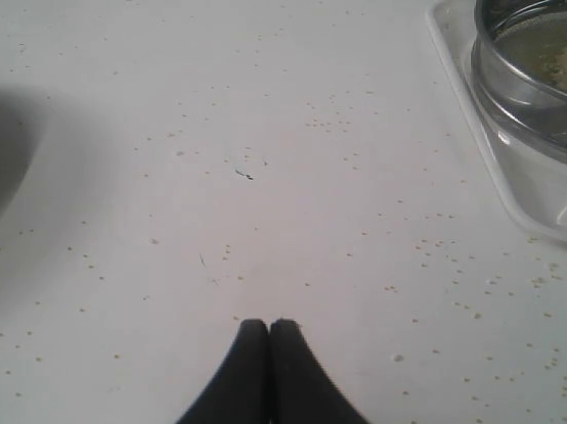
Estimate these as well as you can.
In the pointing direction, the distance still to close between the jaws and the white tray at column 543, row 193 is 18 centimeters.
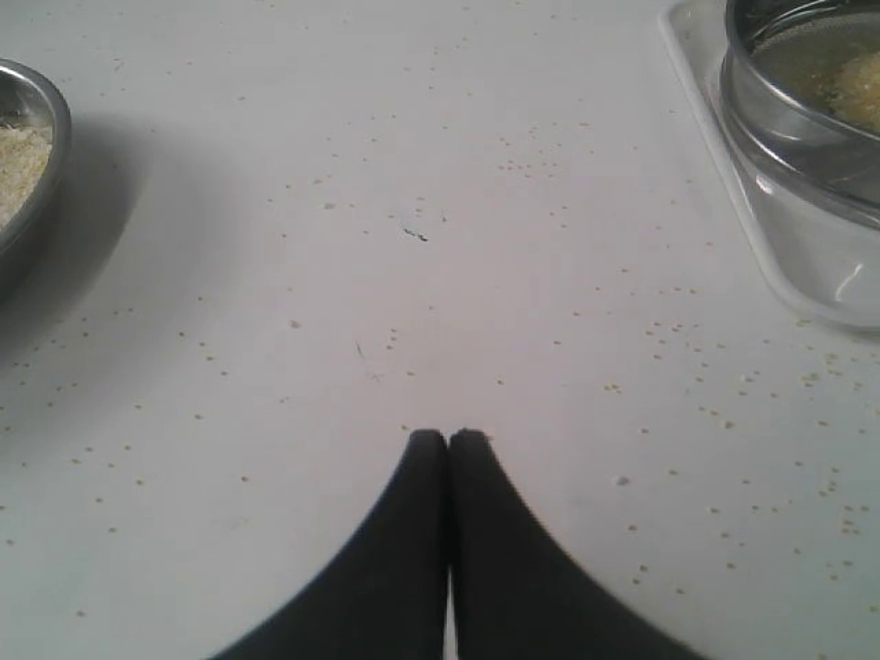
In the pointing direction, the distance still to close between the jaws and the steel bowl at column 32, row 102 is 28 centimeters.
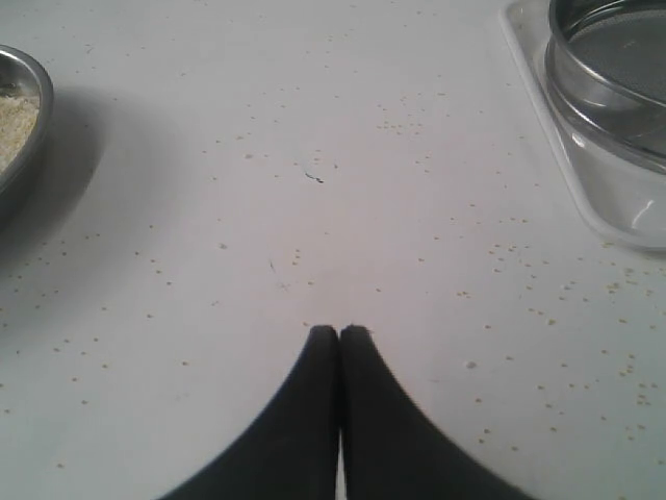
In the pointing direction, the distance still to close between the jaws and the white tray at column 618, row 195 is 19 centimeters.
